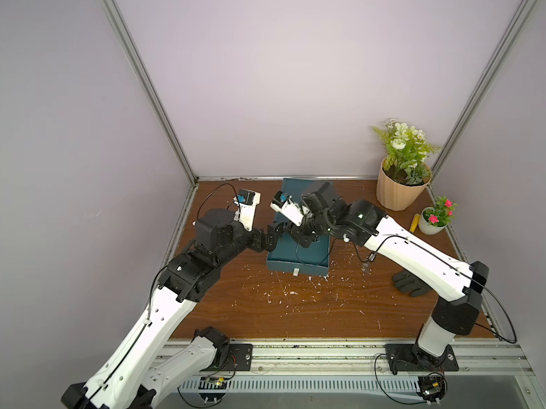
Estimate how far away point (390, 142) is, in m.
0.937
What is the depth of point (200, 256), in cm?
49.0
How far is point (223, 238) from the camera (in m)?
0.482
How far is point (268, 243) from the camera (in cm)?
59.4
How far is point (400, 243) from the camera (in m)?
0.455
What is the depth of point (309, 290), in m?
0.886
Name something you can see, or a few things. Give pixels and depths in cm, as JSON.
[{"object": "green plant white flowers", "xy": [407, 147], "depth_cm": 91.4}, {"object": "beige ribbed flower pot", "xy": [393, 195], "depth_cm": 101.6}, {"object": "black green work glove", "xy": [404, 278], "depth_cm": 89.4}, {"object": "small white pot pink flowers", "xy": [432, 222], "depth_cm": 93.2}]
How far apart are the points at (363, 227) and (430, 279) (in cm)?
14.9
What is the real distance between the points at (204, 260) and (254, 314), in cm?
44.2
